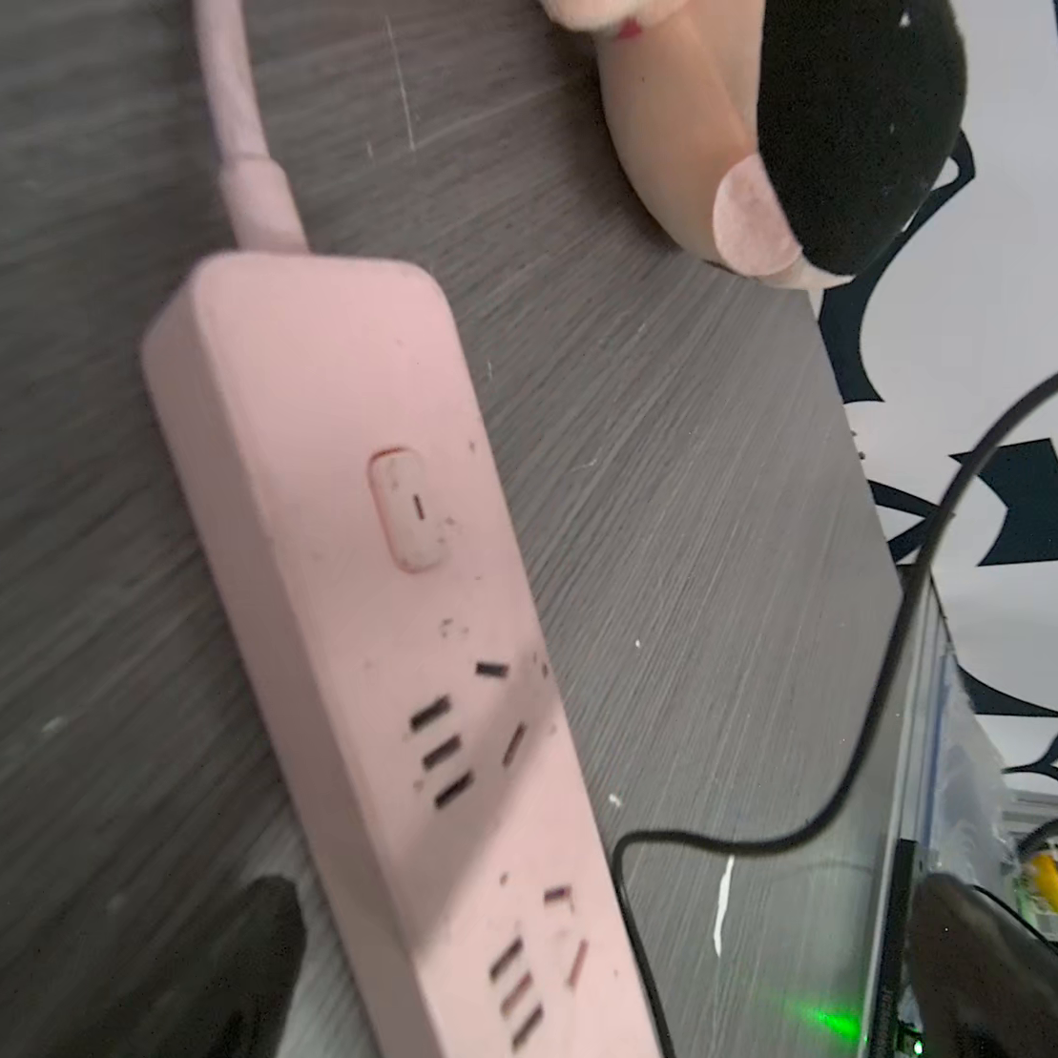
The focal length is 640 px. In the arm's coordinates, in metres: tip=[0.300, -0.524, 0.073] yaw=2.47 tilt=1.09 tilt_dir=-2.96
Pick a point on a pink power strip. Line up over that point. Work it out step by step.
Pink power strip: pixel (304, 367)
Spot straight below the gripper: (511, 896)
Error right in the image ≈ -0.046 m
Error up in the image ≈ 0.069 m
Image right, in the arm's axes = (cos(yaw), sin(yaw)) = (cos(2.47), sin(2.47)) = (-0.783, 0.622)
Image up, in the arm's axes = (-sin(yaw), cos(yaw)) = (-0.622, -0.783)
Move = error right × image right + error up × image up = -0.046 × (-0.783, 0.622) + 0.069 × (-0.622, -0.783) = (-0.007, -0.083) m
New position = tip + move = (0.300, -0.524) + (-0.007, -0.083) = (0.293, -0.607) m
Length of the move = √((-0.007)² + (-0.083)²) = 0.083 m
Lined up already (within 0.02 m)? 0.083 ≥ 0.02, so no
